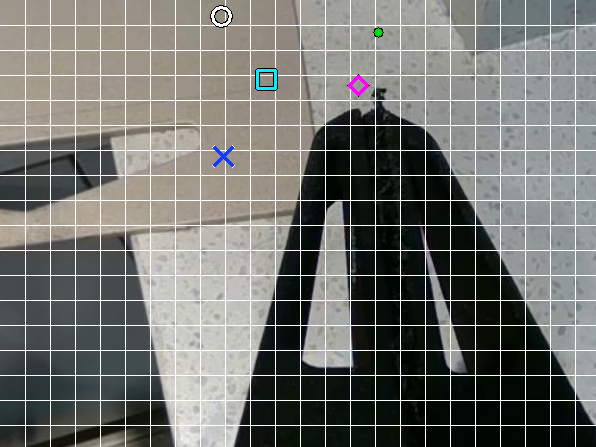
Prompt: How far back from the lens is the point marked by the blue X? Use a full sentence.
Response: The point marked by the blue X is at a depth of 13.2 inches.

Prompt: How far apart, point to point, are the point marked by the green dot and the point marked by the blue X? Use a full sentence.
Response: Measured point to point, the point marked by the green dot and the point marked by the blue X are 3.8 inches apart.

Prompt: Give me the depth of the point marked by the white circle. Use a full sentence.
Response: The point marked by the white circle appears at a camera distance of 14.2 inches.

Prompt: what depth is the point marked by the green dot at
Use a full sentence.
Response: Along the camera's viewing axis, the point marked by the green dot is 14.1 inches out.

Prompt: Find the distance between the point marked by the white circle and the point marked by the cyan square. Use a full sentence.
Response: The actual distance between the point marked by the white circle and the point marked by the cyan square is close to 1.7 inches.

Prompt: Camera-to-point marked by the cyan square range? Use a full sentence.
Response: The range from the camera to the point marked by the cyan square is 13.7 inches.

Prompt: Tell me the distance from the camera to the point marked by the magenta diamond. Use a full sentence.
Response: From the lens, the point marked by the magenta diamond is about 13.7 inches away.

